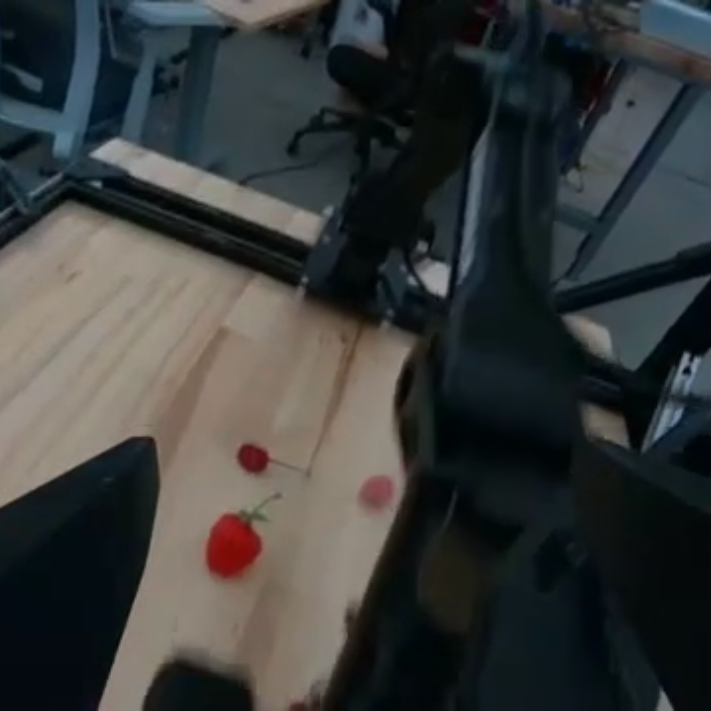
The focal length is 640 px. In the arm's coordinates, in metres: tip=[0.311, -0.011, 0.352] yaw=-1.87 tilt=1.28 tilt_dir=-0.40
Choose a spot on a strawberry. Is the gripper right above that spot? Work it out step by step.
Strawberry: pixel (236, 544)
Where the gripper would land: below the image
Gap right in the image ≈ 0.033 m
Gap up in the image ≈ 0.218 m
Image right, in the arm's axes = (cos(yaw), sin(yaw)) = (cos(-1.87), sin(-1.87)) = (-0.295, -0.956)
Image up, in the arm's axes = (-sin(yaw), cos(yaw)) = (0.956, -0.295)
Move = gap right * image right + gap up * image up = 0.033 * (-0.295, -0.956) + 0.218 * (0.956, -0.295) = (0.199, -0.096) m
New position = tip + move = (0.311, -0.011) + (0.199, -0.096) = (0.510, -0.107) m
Length of the move = sqrt(0.199^2 + (-0.096)^2) = 0.221 m
Lined up (within 0.02 m)? 0.221 >= 0.02, so no
